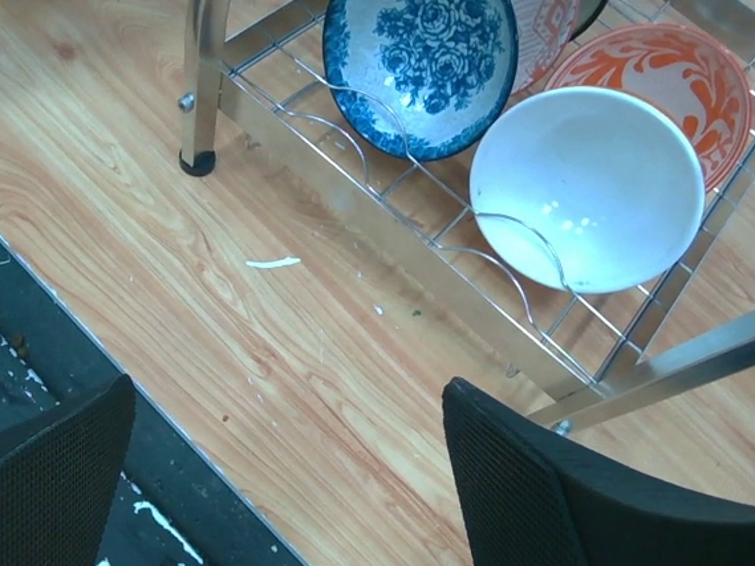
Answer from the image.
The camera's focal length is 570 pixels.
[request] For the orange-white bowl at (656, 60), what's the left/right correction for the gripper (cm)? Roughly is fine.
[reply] right 21
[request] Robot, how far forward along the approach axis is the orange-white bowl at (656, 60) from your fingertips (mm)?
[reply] 254
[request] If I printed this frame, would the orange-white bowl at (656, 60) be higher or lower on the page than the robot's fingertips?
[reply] higher
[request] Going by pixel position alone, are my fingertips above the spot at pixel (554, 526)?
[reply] yes
